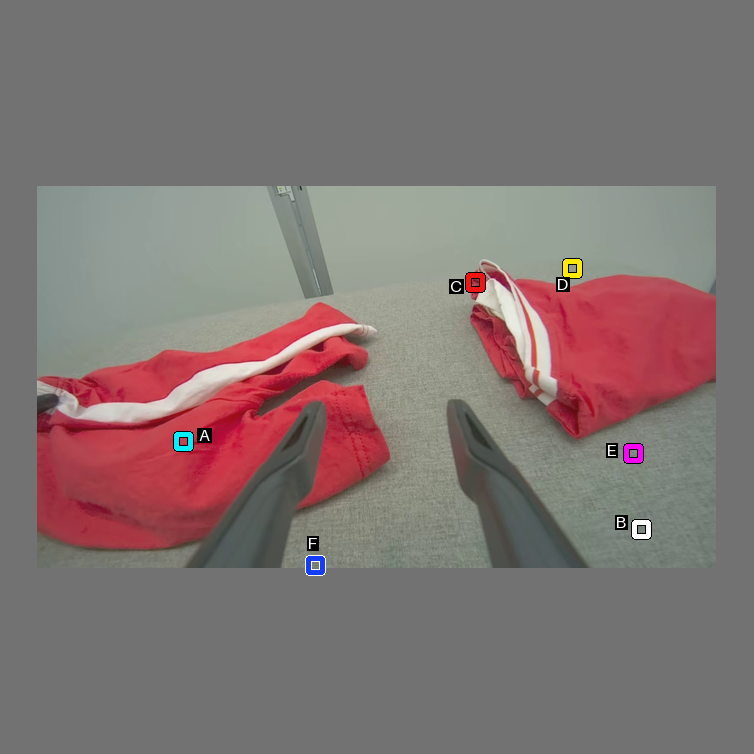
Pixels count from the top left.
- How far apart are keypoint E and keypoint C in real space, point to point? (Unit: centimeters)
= 19.0
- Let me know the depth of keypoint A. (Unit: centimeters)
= 17.3
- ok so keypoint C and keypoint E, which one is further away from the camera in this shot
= keypoint C
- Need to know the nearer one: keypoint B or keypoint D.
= keypoint B
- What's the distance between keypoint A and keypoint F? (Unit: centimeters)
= 10.2
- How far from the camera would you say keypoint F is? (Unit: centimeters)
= 15.2
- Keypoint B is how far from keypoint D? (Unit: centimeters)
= 30.3
